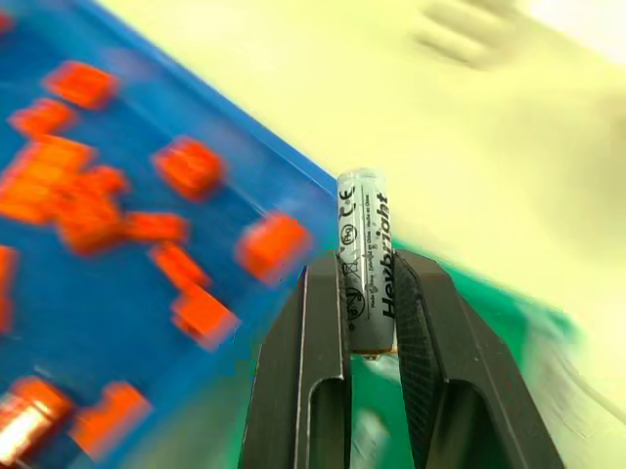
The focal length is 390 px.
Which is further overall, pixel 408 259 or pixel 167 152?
pixel 167 152

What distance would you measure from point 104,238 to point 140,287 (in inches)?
1.44

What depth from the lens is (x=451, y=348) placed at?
0.200ft

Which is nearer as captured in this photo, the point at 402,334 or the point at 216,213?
the point at 402,334

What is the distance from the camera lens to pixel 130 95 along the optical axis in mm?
285

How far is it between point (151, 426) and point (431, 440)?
15.2cm

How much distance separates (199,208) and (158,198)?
0.03 m

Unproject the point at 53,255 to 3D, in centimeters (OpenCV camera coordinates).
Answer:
(-14.7, 1.3, 22.1)

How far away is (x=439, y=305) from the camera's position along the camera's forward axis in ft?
0.23

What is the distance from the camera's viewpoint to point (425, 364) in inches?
2.46

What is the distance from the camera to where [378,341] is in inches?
3.46

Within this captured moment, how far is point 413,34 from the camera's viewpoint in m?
0.40

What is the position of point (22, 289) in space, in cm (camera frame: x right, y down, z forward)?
(-15.6, 3.1, 20.9)

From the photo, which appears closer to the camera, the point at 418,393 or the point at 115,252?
the point at 418,393

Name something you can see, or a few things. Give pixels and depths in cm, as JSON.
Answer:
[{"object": "silver-grey cylindrical battery", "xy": [364, 265], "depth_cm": 9.4}]

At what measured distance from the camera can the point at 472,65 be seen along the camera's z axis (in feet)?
1.26

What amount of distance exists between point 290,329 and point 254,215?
189mm

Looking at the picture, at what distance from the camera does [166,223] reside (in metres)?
0.24
